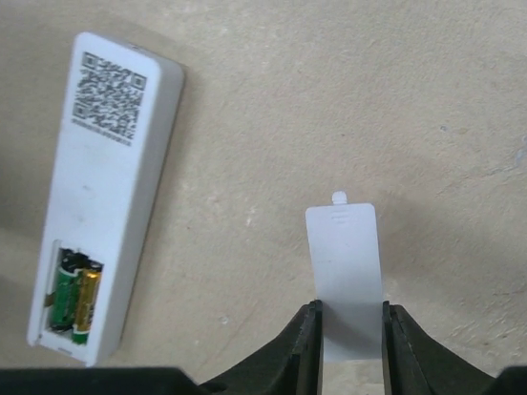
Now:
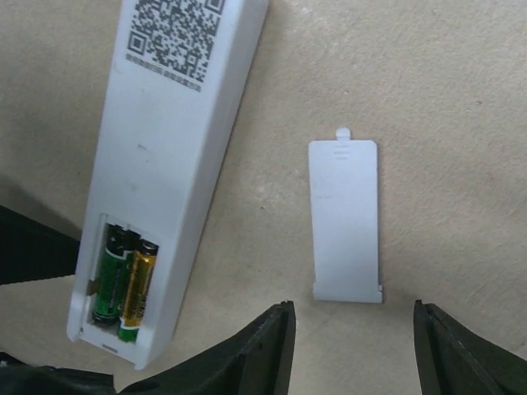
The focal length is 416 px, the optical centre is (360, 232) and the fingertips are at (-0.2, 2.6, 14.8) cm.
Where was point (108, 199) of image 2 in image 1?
[60, 229]
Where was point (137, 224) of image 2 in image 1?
[85, 247]
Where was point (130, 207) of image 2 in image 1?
[78, 234]
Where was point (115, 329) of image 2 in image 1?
[68, 334]
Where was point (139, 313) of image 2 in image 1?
[89, 320]
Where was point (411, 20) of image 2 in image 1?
[283, 78]
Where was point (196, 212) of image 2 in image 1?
[133, 235]
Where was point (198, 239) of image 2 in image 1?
[138, 257]
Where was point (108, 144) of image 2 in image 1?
[59, 187]
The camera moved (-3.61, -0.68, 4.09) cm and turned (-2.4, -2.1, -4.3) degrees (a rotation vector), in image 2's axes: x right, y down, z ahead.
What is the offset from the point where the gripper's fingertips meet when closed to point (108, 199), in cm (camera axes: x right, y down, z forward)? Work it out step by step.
Match in image 1: (60, 229)
Lens distortion: small, but the point shifts too little to triangulate reliably
Depth ≈ 14.0 cm
Right of the camera = (x − centre x) × depth ÷ focal length = (108 − 360) × 14.0 ÷ 416 = -8.5 cm
Down from the camera = (y − centre y) × depth ÷ focal length = (199 − 232) × 14.0 ÷ 416 = -1.1 cm
From the fingertips = (right, down, depth) − fingertips = (-8.5, -1.1, 14.0) − (-0.2, 2.6, 14.8) = (-8.3, -3.7, -0.8) cm
Between the fingers? no
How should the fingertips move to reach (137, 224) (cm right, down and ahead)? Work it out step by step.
Match in image 1: (85, 247)
Lens distortion: small, but the point shifts too little to triangulate reliably
Depth ≈ 14.2 cm
Right of the camera = (x − centre x) × depth ÷ focal length = (137 − 360) × 14.2 ÷ 416 = -7.6 cm
Down from the camera = (y − centre y) × depth ÷ focal length = (224 − 232) × 14.2 ÷ 416 = -0.3 cm
From the fingertips = (right, down, depth) − fingertips = (-7.6, -0.3, 14.2) − (-0.2, 2.6, 14.8) = (-7.4, -2.9, -0.6) cm
Between the fingers? no
